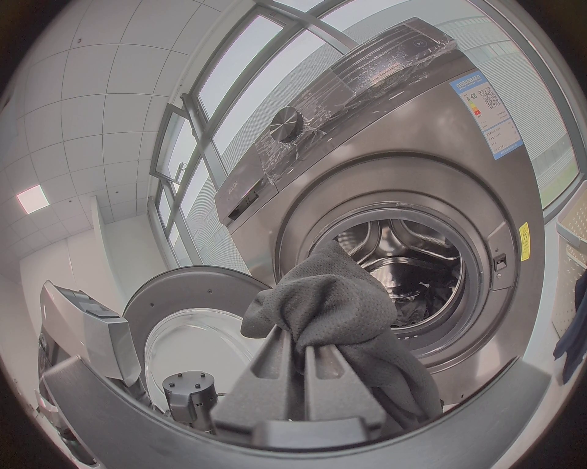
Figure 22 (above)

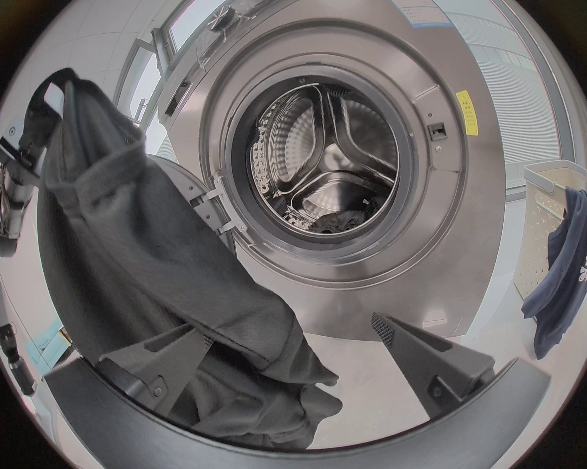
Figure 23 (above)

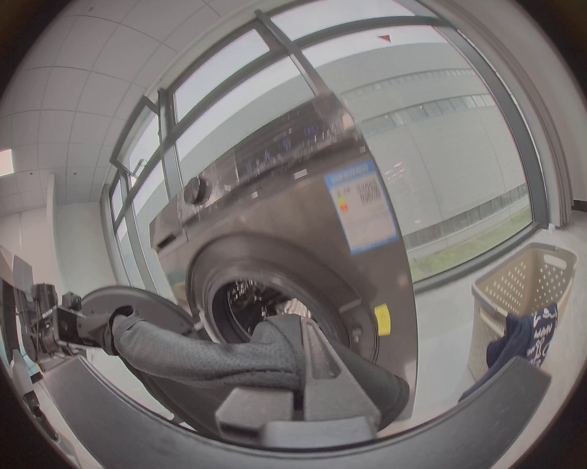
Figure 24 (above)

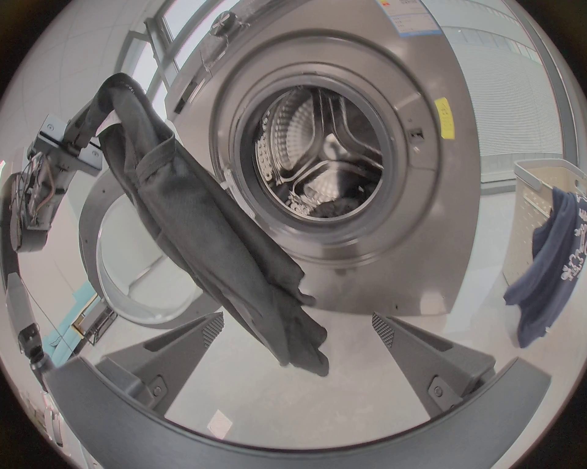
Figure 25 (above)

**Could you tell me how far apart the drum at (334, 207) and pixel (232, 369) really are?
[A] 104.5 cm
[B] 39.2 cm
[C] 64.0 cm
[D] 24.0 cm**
[C]

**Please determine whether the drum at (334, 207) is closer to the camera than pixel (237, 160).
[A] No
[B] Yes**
[A]

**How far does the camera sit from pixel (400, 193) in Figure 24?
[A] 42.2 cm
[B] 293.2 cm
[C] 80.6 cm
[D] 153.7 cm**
[C]

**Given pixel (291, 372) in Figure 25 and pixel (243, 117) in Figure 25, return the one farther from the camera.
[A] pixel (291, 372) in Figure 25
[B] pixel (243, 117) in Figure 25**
[A]

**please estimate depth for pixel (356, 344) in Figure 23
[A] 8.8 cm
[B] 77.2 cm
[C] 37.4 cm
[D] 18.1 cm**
[C]

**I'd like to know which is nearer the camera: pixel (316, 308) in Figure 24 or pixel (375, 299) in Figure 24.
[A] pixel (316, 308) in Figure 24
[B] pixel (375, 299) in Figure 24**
[B]

